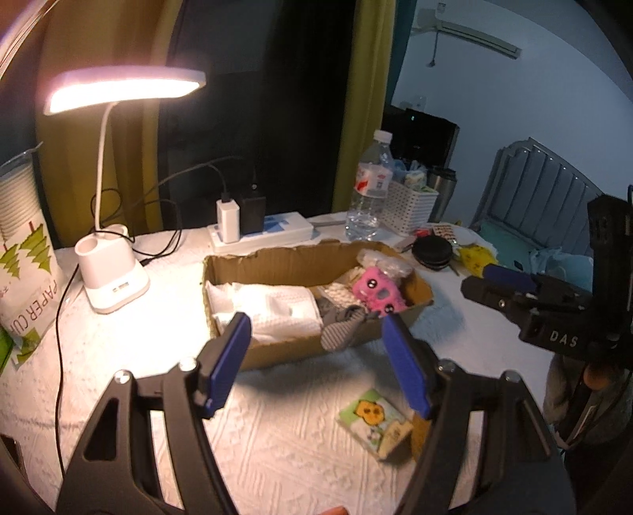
the point at (124,155) depth value:
35.6 cm
the point at (390,344) depth value:
10.5 cm
the point at (289,142) depth value:
94.0 cm
the point at (484,302) depth value:
14.1 cm
